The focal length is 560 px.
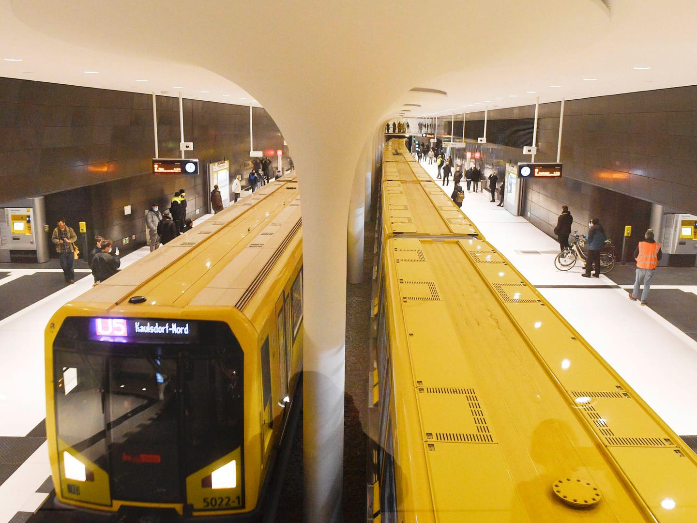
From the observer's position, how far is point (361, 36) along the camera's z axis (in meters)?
3.69

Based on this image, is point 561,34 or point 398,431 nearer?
point 398,431

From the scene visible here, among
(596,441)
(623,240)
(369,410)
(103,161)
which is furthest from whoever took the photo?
(623,240)

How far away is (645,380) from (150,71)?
8.49m

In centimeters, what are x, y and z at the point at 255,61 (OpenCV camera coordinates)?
(-69, -148, 415)

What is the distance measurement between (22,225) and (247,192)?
43.6 ft

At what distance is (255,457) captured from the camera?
14.6ft

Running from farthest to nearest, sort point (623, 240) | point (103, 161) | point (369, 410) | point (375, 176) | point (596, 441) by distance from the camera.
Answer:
point (375, 176) > point (623, 240) > point (103, 161) > point (369, 410) > point (596, 441)

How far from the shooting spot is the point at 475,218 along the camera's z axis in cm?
2240

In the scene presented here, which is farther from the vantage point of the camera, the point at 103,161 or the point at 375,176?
the point at 375,176

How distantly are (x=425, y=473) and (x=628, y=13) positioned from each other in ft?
10.4

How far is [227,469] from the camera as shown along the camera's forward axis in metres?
4.42

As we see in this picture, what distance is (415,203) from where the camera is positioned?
1049cm

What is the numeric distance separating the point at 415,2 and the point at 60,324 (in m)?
3.51

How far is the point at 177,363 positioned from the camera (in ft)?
14.3

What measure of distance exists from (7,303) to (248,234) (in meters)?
7.34

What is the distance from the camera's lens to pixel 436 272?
5694 mm

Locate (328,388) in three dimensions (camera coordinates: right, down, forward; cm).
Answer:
(-18, 117, 514)

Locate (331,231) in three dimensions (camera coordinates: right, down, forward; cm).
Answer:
(-14, -26, 482)

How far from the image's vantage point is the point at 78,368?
437 cm

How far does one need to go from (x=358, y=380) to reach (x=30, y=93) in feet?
26.7

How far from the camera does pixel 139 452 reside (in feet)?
14.5
